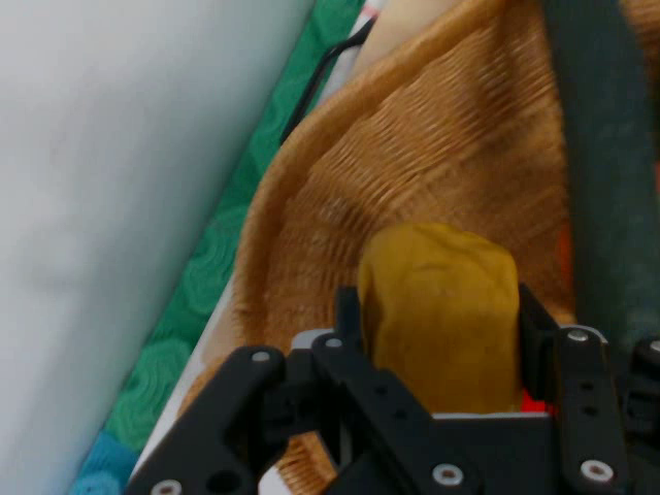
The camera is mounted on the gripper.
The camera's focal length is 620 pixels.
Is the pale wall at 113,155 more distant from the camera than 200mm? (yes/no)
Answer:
Yes
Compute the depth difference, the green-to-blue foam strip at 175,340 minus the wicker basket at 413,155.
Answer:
263mm
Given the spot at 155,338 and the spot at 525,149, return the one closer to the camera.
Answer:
The spot at 525,149
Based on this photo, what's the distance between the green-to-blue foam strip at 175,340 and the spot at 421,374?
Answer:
454mm
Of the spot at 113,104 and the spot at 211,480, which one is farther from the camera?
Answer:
The spot at 113,104
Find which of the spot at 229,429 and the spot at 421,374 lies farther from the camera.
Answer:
The spot at 421,374
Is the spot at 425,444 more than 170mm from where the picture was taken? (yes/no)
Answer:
No
